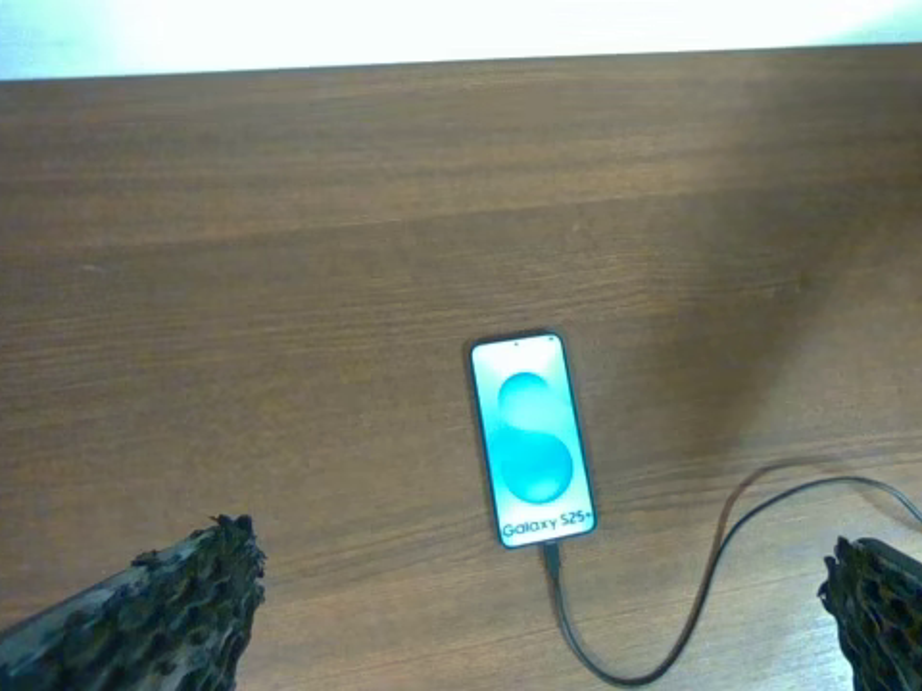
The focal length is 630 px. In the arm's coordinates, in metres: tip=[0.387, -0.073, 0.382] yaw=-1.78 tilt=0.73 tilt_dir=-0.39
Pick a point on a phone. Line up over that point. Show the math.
Phone: pixel (540, 492)
Going straight down, the gripper lands at: (468, 522)
Offset right in the picture ≈ 0.053 m
Offset up in the picture ≈ 0.023 m
Picture right, in the arm's axes = (cos(yaw), sin(yaw)) = (cos(-1.78), sin(-1.78)) = (-0.208, -0.978)
Picture up, in the arm's axes = (-sin(yaw), cos(yaw)) = (0.978, -0.208)
Move = offset right * picture right + offset up * picture up = 0.053 * (-0.208, -0.978) + 0.023 * (0.978, -0.208) = (0.011, -0.057) m
New position = tip + move = (0.387, -0.073) + (0.011, -0.057) = (0.398, -0.130) m
Distance to move = sqrt(0.011^2 + (-0.057)^2) = 0.058 m
Lined up before the move (within 0.02 m)? 0.058 >= 0.02, so no
